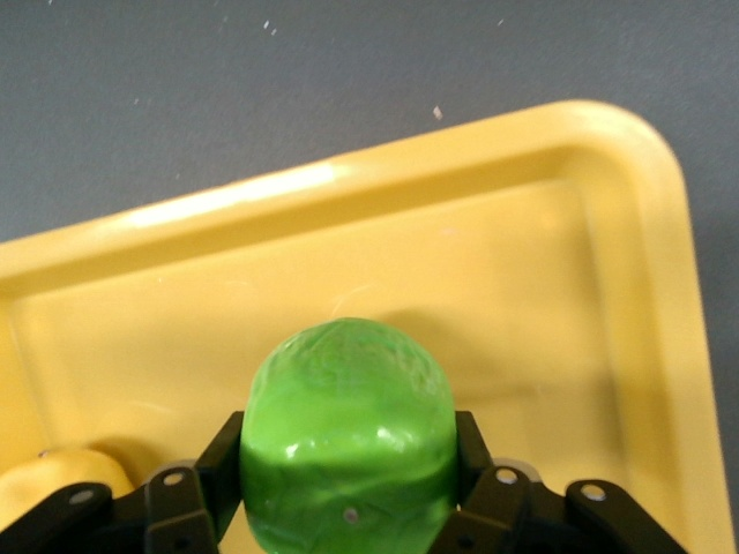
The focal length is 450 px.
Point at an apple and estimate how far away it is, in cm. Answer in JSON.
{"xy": [344, 443], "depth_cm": 11.5}
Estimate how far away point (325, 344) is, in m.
0.138
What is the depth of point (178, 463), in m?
0.121
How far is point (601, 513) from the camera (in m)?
0.096
